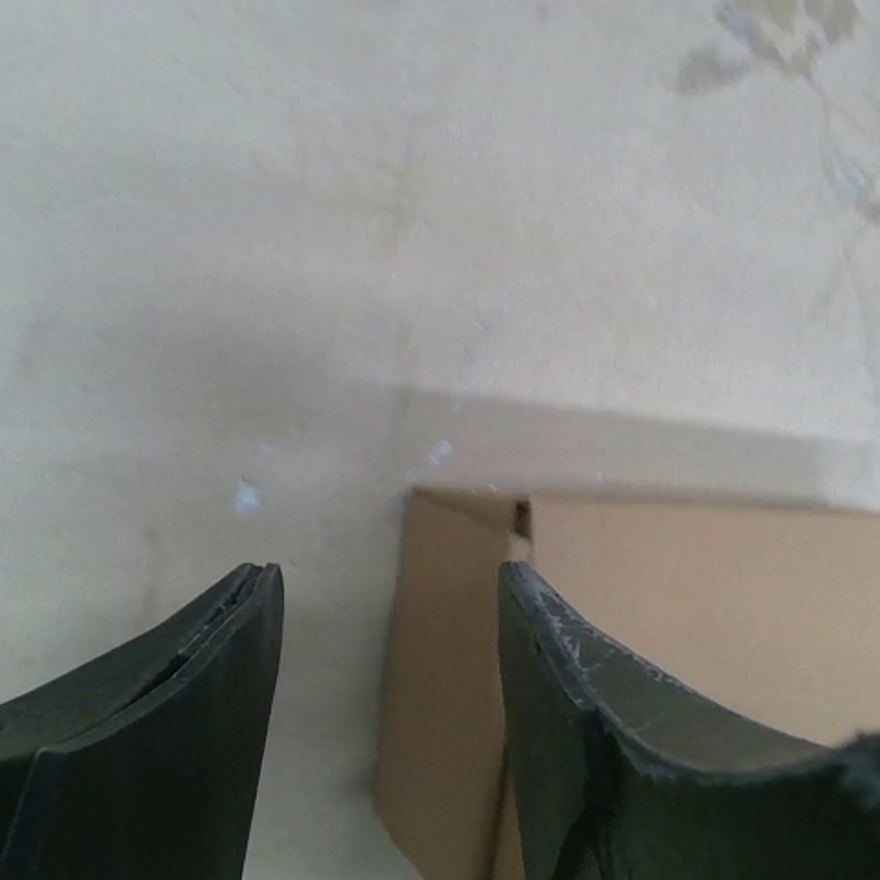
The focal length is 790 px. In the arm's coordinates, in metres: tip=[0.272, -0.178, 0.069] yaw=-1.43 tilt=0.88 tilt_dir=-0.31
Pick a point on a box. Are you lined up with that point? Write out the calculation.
Box: pixel (791, 604)
Going straight down, the gripper lands at: (289, 534)
Error right in the picture ≈ 0.120 m
Error up in the picture ≈ -0.020 m
Picture right, in the arm's axes = (cos(yaw), sin(yaw)) = (cos(-1.43), sin(-1.43)) = (0.140, -0.990)
Picture up, in the arm's axes = (-sin(yaw), cos(yaw)) = (0.990, 0.140)
Move = error right × picture right + error up × picture up = 0.120 × (0.140, -0.990) + (-0.020) × (0.990, 0.140) = (-0.003, -0.122) m
Goal = tip + move = (0.272, -0.178) + (-0.003, -0.122) = (0.269, -0.300) m
Length of the move = √((-0.003)² + (-0.122)²) = 0.122 m
Lined up (within 0.02 m)? 0.122 ≥ 0.02, so no
